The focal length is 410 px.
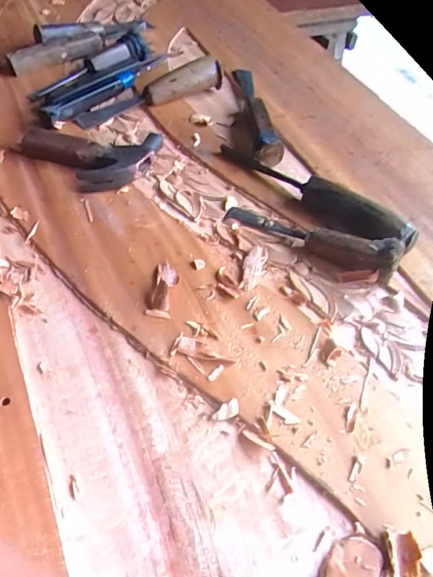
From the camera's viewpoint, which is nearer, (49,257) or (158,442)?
(158,442)

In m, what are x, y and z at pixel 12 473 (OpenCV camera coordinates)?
(-0.144, 0.131, 0.287)

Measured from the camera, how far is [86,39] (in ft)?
1.95

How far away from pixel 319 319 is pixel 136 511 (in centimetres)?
21.9

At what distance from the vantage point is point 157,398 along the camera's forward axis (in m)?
0.33

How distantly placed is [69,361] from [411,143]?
49.1cm

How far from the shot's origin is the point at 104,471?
0.30 metres

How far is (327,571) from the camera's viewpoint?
267 millimetres

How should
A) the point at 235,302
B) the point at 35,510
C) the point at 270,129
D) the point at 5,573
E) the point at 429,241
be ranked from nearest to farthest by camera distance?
1. the point at 5,573
2. the point at 35,510
3. the point at 235,302
4. the point at 429,241
5. the point at 270,129

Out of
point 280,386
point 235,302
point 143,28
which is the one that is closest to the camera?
point 280,386

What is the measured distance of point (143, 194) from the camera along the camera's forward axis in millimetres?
456

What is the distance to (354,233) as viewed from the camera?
409 mm

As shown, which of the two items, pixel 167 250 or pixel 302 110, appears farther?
pixel 302 110

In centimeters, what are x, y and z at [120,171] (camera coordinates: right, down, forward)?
(-10.4, -12.6, 43.9)

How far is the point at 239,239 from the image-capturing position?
0.43 metres

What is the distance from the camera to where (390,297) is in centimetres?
39.4

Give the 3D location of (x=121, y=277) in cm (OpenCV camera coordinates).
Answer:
(-9.2, -1.1, 39.2)

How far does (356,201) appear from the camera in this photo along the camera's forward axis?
0.42m

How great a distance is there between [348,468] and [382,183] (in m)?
0.34

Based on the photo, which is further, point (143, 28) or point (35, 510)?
point (143, 28)

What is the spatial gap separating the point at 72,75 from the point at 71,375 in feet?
1.47

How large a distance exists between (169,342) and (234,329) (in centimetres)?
6.0

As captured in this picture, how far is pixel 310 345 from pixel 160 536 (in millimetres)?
189
